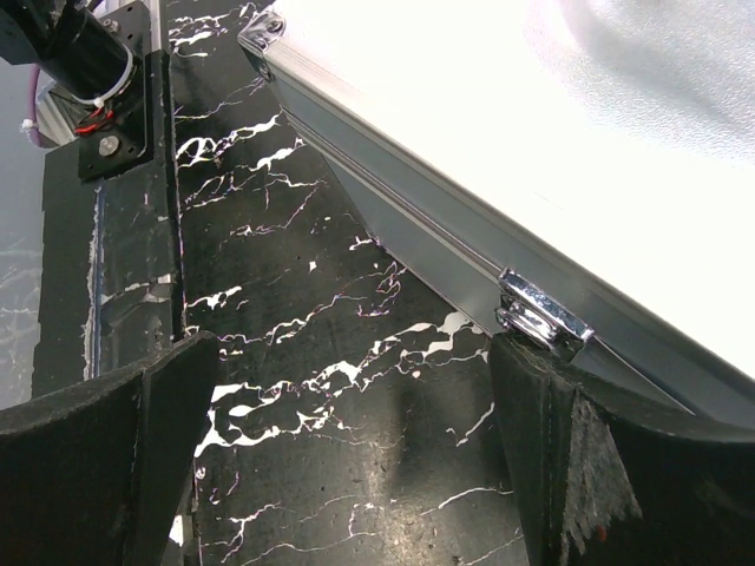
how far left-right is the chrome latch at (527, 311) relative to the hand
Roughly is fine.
The side offset from the fingertips to the chrome latch at (527, 311) works out to 0.05 m right.
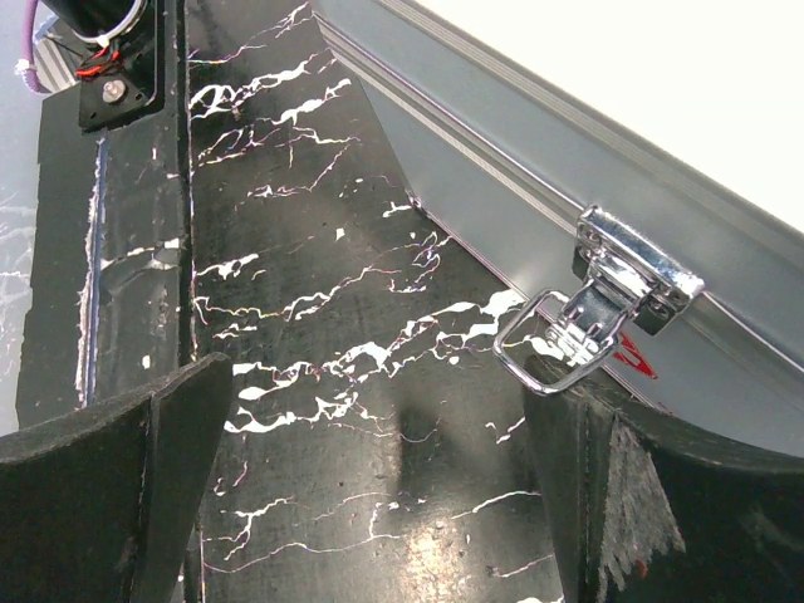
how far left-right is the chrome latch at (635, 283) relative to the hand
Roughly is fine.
The side offset from the fingertips to the chrome latch at (635, 283) works out to 0.06 m right.
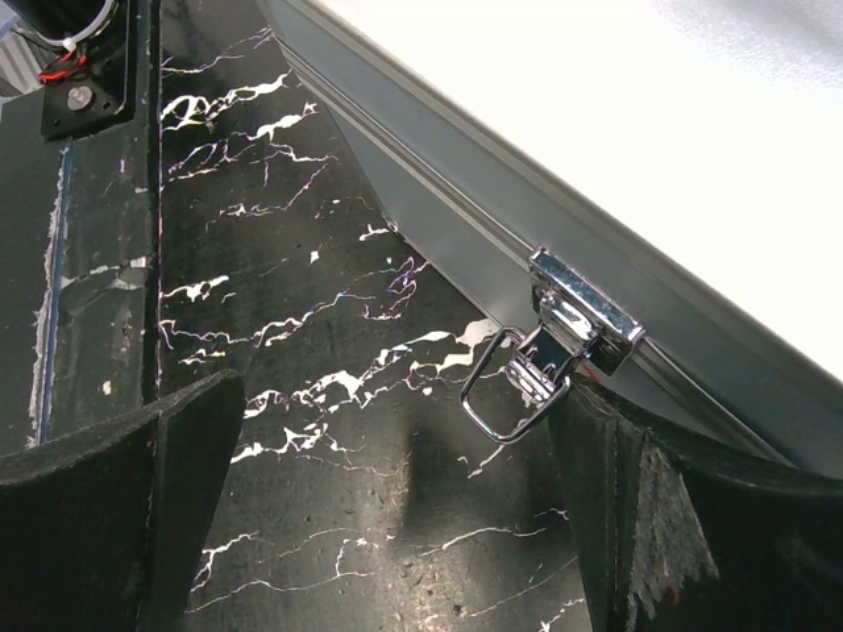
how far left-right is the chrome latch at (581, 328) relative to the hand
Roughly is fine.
The side offset from the fingertips to the chrome latch at (581, 328) works out to 0.04 m right.
